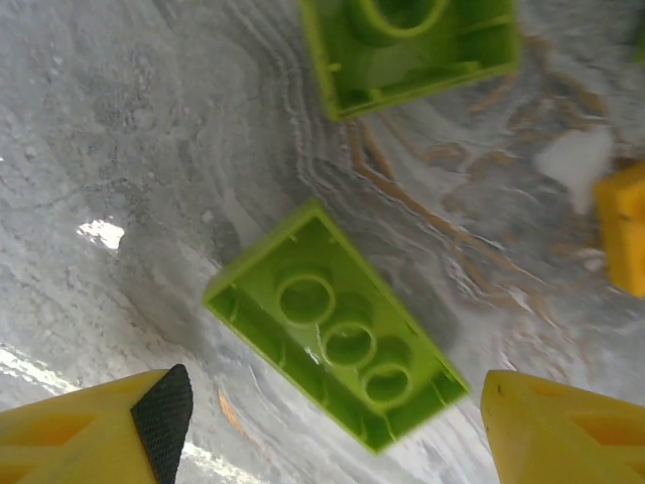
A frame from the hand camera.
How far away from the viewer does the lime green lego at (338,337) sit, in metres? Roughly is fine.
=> Close to 0.10 metres.
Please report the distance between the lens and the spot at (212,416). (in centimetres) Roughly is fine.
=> The camera is 11 centimetres from the spot at (212,416).
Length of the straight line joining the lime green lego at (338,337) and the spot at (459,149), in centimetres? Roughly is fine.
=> I get 5 centimetres.
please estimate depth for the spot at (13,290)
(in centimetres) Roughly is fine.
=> About 9 centimetres.
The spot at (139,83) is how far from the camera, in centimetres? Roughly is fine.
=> Maybe 8 centimetres.
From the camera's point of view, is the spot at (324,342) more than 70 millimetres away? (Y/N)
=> Y.
